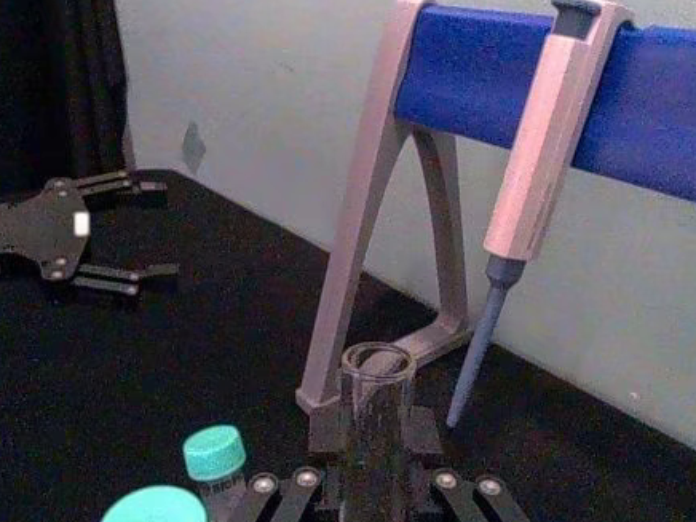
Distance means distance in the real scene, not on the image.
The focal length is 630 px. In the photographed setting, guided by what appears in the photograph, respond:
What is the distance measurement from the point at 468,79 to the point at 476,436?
0.234 meters

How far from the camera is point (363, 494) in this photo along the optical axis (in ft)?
0.478

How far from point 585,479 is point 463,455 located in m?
0.074

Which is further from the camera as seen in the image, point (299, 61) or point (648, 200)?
point (299, 61)

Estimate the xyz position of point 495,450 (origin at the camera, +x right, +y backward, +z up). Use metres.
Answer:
(0.095, -0.413, -0.123)

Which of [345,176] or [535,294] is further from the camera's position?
[345,176]

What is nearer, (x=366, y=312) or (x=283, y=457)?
(x=283, y=457)

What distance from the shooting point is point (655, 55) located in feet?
0.870

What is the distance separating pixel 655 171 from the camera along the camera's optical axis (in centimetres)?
26.8

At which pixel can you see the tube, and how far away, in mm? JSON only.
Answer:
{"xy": [377, 420], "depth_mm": 142}

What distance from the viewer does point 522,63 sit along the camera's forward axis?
312mm

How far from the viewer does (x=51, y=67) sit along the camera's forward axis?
93.7 cm

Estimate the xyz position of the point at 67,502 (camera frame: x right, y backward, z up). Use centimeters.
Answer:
(-16.3, -36.9, -14.0)

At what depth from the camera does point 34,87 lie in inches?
36.96

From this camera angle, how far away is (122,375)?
476mm

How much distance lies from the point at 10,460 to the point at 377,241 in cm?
35.5

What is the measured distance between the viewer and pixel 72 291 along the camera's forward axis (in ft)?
1.209

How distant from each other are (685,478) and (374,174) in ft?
0.882
